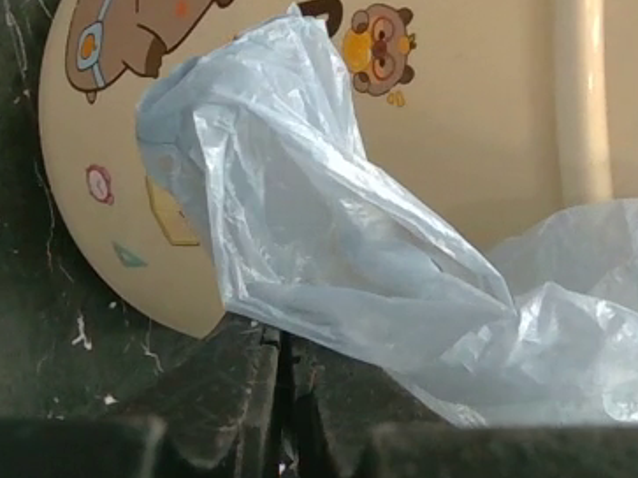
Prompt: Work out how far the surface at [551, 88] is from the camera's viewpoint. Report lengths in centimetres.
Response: 15.3 centimetres

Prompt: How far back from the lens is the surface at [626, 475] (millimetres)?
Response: 33 millimetres

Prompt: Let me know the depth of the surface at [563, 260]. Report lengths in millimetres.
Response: 155 millimetres

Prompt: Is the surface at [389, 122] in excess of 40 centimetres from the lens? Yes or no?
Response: no

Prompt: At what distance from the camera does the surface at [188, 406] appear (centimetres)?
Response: 8.2 centimetres

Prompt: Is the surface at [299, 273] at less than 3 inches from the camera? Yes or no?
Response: no

